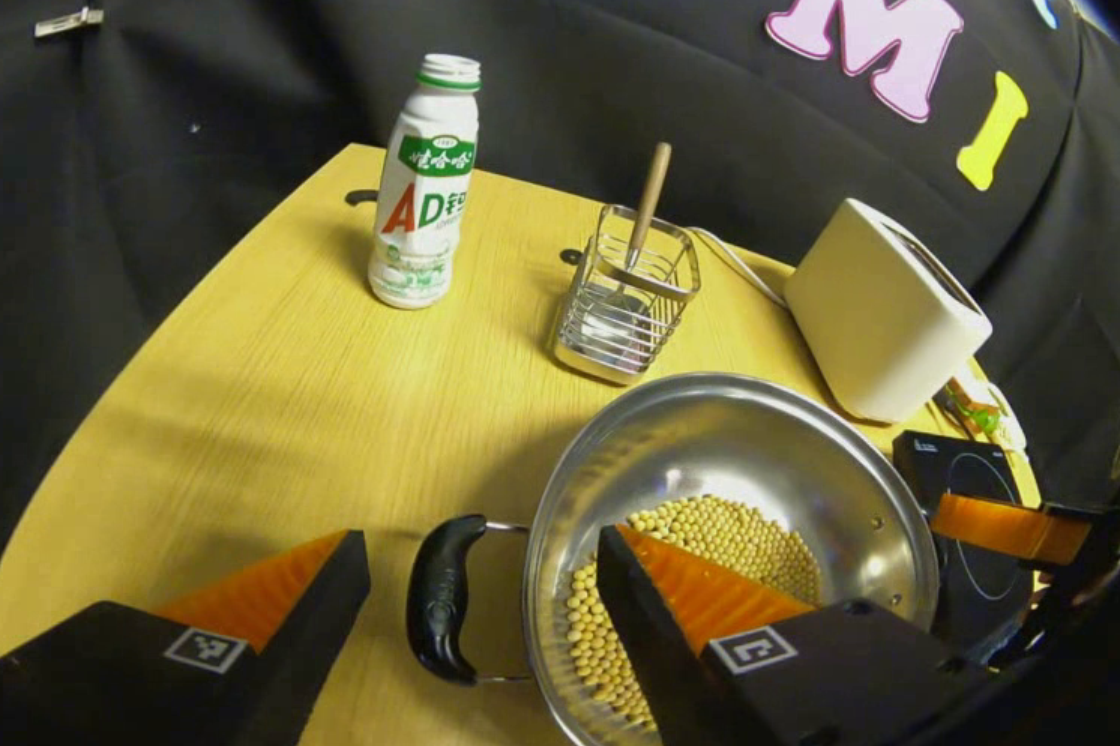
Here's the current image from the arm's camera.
Which side of the image centre is crowded by the toaster, right or left? Return JSON.

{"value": "right"}

A hand reaching in from which edge of the photo is less likely to knock the toaster, right or left? Return JSON.

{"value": "left"}

Which of the bottle @ column 424, row 183 or the toaster has the larger y coordinate if y increases downward in the image? Return JSON.

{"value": "the toaster"}

